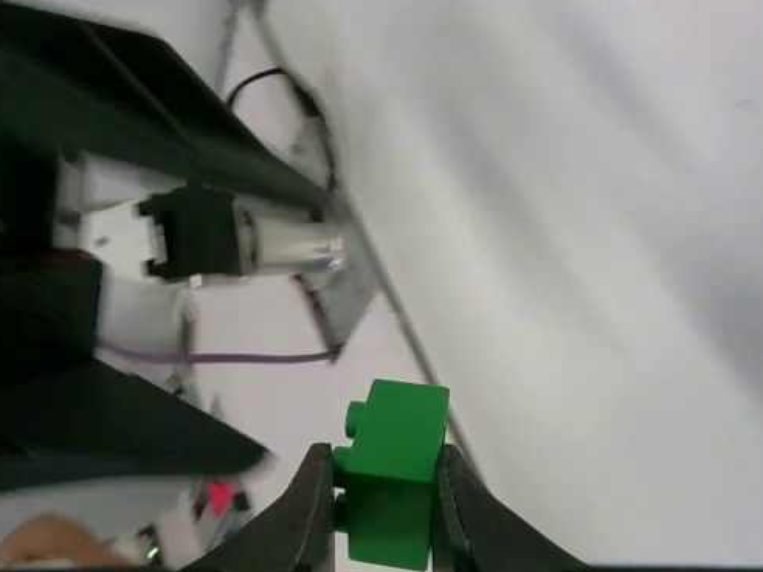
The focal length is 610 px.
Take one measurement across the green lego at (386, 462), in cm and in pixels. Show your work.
True size ≈ 4.2 cm
Endpoints: (373, 561), (398, 381)
Apparent size = √((398 - 373)² + (561 - 381)²) = 182 px
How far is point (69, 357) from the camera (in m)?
0.204
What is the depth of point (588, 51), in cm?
31.9
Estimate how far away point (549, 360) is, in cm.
37.4
